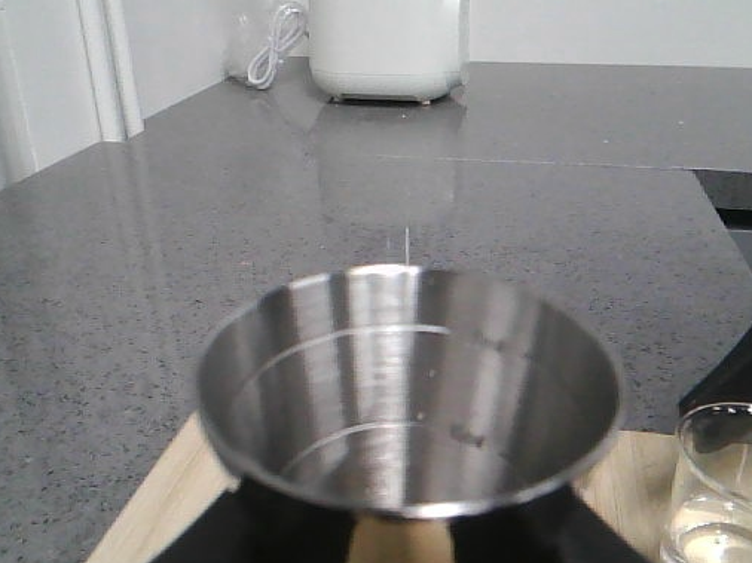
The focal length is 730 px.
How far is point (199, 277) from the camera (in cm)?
50.8
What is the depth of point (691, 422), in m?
0.242
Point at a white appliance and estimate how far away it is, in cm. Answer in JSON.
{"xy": [387, 11], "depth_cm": 90.9}
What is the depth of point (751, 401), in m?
0.259
